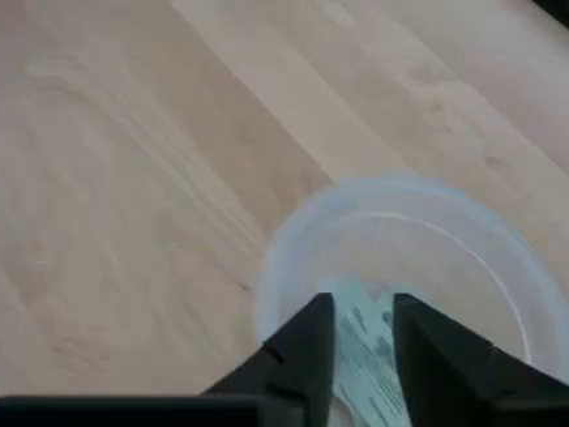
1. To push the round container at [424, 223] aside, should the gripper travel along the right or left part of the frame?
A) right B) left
A
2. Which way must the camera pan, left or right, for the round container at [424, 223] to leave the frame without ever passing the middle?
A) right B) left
B
